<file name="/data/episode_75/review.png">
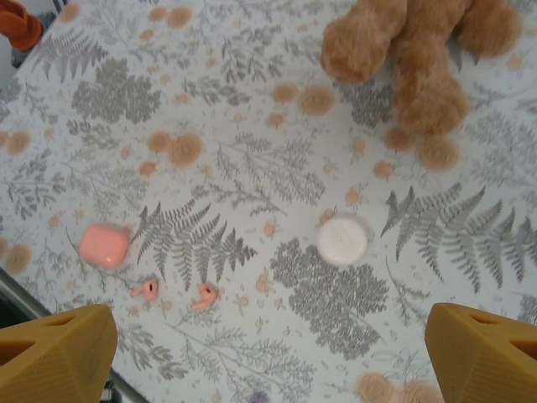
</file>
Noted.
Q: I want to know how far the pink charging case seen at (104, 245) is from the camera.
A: 15.2 inches
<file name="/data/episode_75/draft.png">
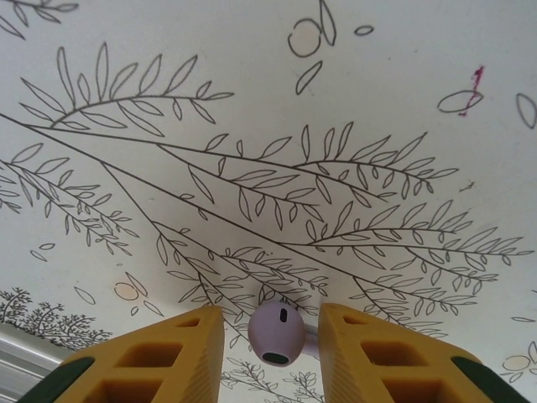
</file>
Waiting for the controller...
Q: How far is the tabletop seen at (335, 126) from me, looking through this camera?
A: 2.5 inches
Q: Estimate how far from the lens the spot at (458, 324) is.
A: 3.6 inches
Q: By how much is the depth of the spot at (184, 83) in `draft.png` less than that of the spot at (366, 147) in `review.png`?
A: 11.8 inches
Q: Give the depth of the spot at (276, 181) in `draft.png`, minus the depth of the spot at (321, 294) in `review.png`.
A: -10.1 inches
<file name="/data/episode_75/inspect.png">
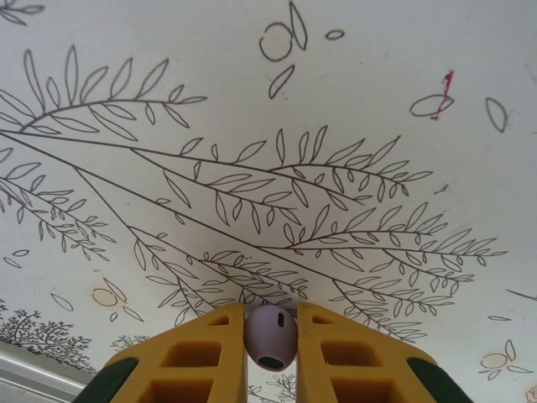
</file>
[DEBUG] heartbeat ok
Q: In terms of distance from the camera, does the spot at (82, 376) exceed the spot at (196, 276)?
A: yep
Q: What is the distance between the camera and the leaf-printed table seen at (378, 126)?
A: 2.5 inches
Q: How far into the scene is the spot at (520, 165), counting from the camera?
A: 2.6 inches
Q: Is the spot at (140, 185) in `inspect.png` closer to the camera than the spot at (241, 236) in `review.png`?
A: yep
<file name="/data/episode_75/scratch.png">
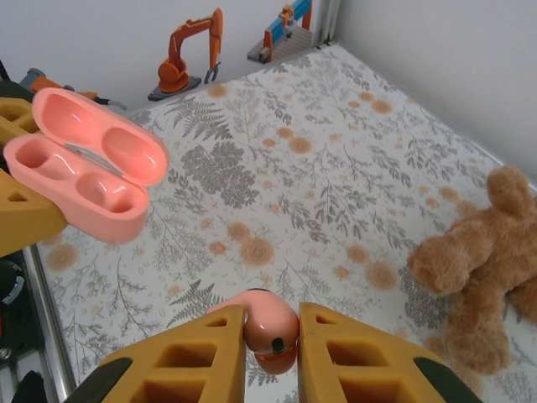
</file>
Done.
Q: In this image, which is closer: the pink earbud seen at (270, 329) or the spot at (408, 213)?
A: the pink earbud seen at (270, 329)
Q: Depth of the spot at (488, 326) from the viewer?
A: 13.8 inches
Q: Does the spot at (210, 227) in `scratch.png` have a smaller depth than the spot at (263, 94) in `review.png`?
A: nope
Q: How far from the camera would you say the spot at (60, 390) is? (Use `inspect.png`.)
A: 4.9 inches
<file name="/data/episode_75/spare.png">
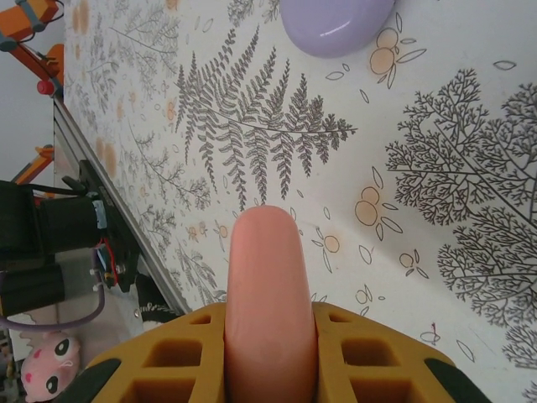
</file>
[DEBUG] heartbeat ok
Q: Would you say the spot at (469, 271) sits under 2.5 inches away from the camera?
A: nope
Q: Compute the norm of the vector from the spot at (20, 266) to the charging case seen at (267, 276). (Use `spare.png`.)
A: 14.4 inches
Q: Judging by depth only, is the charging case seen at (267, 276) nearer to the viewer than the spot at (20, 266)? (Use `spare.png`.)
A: yep
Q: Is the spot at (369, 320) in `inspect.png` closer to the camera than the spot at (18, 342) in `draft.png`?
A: yep
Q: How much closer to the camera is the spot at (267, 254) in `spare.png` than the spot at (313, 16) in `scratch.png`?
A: 27.9 inches
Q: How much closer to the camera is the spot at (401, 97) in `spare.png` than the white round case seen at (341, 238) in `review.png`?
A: 7.9 inches
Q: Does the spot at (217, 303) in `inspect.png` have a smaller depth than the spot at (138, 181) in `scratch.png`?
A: yep
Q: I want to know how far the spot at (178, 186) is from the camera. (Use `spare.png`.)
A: 10.3 inches
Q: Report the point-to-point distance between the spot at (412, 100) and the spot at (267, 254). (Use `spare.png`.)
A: 3.1 inches
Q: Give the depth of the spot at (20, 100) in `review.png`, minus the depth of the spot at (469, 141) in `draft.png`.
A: 18.0 inches
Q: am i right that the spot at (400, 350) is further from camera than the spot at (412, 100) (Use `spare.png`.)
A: nope
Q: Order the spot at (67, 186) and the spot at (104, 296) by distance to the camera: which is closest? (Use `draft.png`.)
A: the spot at (67, 186)
